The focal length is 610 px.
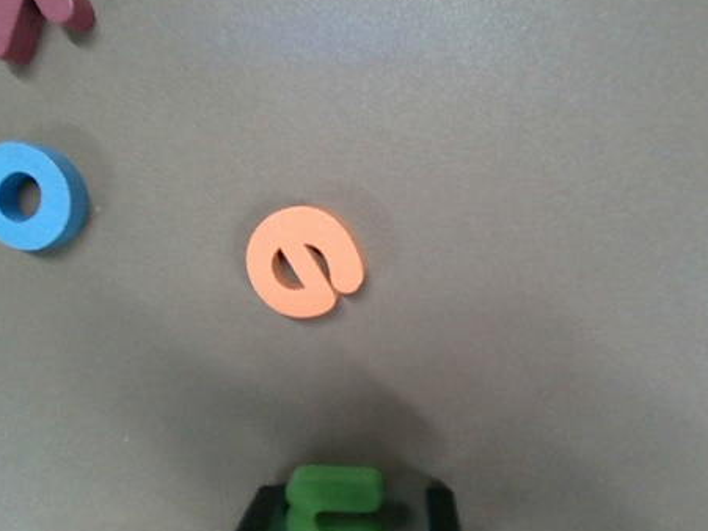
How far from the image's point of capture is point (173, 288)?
0.506 feet

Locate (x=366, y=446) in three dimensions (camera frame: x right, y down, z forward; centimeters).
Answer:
(0.3, 4.6, 15.3)

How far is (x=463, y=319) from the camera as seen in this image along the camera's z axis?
146 mm

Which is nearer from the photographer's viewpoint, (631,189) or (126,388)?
(631,189)

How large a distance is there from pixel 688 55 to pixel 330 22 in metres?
0.081

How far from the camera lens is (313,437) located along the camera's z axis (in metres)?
0.154

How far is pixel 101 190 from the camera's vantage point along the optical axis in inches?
6.05

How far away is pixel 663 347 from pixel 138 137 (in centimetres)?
13.6

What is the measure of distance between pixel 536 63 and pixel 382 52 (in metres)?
0.035

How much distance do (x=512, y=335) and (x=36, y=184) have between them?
121mm

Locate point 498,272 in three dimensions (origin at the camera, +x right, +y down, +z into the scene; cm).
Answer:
(3.5, 0.2, 14.3)

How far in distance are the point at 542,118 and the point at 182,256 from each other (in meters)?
0.092

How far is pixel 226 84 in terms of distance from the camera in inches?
5.77

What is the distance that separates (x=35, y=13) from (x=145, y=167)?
4.1 cm

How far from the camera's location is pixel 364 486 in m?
0.145

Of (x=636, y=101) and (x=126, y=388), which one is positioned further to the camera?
(x=126, y=388)

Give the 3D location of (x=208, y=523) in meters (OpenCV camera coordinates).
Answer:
(-0.039, 0.069, 0.161)

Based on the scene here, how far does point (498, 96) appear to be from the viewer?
139mm

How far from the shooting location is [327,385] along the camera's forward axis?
15.2 centimetres

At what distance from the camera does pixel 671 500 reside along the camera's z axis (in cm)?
14.4
